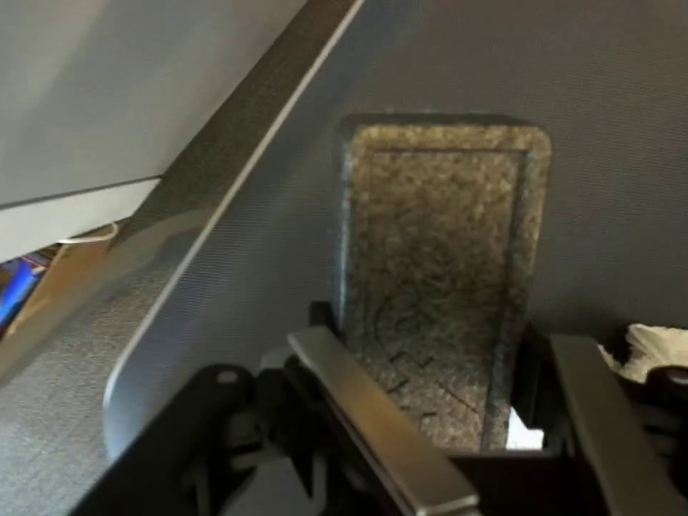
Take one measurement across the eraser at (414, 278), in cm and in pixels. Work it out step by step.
True size ≈ 4.8 cm
Edges: (339, 272), (526, 288)
Size in pixels = √((526 − 339)² + (288 − 272)²) = 188 px
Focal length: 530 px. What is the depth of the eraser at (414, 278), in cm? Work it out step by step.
Depth = focal length × true size / size in pixels = 530 × 4.8 / 188 = 13.5 cm
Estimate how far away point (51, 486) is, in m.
1.320
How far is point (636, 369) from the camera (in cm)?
28.0
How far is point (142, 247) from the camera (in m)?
0.331
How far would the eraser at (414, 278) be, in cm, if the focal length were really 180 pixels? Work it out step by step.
Depth = focal length × true size / size in pixels = 180 × 4.8 / 188 = 4.6 cm
